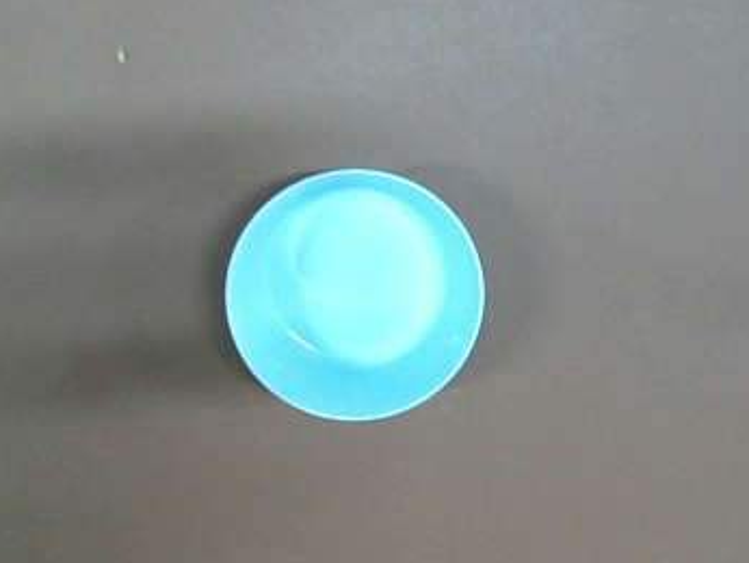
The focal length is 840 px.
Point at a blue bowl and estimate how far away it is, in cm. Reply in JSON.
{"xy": [353, 273], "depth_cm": 42.4}
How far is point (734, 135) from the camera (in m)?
0.427
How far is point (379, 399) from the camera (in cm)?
41.1
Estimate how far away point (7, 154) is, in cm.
39.9
